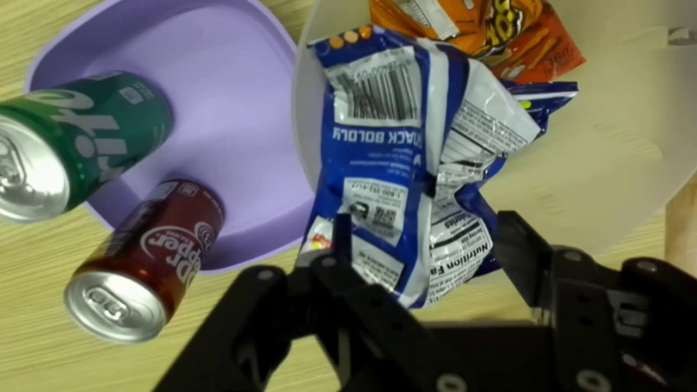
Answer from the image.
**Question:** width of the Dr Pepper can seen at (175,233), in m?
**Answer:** 0.056 meters.

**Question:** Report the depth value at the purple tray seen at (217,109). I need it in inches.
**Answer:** 10.7 inches.

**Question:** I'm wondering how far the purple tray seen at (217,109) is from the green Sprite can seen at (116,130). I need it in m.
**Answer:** 0.073 meters.

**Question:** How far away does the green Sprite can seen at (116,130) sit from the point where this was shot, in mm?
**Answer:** 209 millimeters.

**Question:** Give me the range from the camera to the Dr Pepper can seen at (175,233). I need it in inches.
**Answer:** 9.6 inches.

